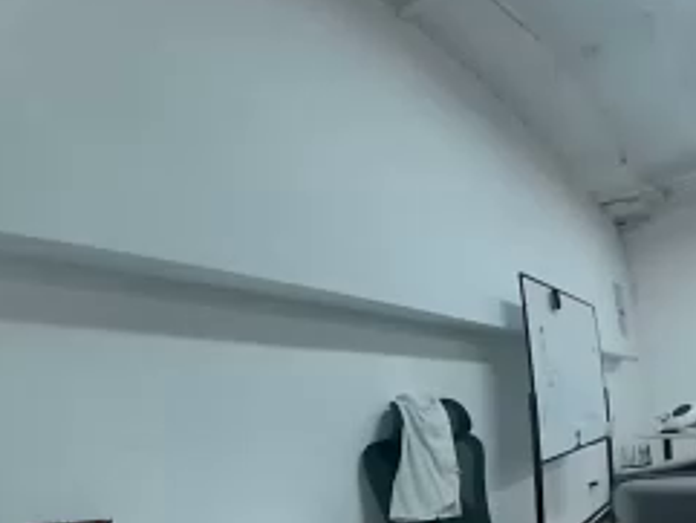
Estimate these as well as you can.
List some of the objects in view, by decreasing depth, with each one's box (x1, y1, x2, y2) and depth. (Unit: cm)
- whiteboard: [520, 275, 609, 462]; 236.6 cm
- white towel: [390, 393, 462, 523]; 148.3 cm

